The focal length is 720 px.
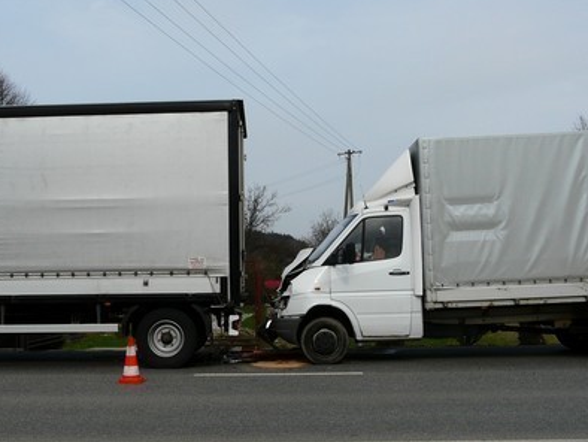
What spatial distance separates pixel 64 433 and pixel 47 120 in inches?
233

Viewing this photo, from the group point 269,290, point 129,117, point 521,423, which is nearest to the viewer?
point 521,423

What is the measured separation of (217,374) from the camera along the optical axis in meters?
10.6

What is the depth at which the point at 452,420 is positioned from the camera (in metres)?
7.35

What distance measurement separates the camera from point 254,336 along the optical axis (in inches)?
555

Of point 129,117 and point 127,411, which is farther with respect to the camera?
point 129,117

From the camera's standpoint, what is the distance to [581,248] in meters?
11.2

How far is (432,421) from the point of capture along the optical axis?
7.29 metres

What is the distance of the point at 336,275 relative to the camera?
11.3 m

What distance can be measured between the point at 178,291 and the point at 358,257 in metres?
2.86

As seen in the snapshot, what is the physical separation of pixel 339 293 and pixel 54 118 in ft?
17.2

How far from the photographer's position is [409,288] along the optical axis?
1124 cm

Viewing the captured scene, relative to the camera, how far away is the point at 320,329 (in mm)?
11248

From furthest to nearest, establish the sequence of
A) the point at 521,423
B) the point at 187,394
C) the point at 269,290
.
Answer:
the point at 269,290
the point at 187,394
the point at 521,423

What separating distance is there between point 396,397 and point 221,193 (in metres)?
4.28

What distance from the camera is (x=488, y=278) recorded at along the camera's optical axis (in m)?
11.2

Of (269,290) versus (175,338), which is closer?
(175,338)

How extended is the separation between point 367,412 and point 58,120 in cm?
671

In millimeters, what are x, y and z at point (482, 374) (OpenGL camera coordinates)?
(2643, -2150, -10298)

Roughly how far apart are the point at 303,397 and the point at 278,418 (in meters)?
1.18

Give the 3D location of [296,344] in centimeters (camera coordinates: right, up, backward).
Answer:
(3, -193, -1131)

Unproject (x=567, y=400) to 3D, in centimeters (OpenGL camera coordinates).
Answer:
(308, -203, -832)
